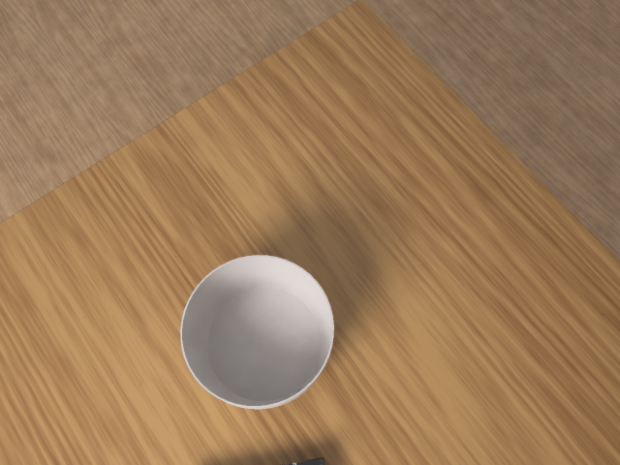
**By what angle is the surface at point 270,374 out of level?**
roughly 0 degrees

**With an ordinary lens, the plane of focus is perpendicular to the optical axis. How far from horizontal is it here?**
roughly 20 degrees

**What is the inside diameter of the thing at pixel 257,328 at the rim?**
roughly 0.15 m

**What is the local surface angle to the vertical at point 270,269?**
roughly 6 degrees

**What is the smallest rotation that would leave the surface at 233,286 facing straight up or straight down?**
roughly 77 degrees

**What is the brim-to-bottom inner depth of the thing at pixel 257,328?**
roughly 0.08 m

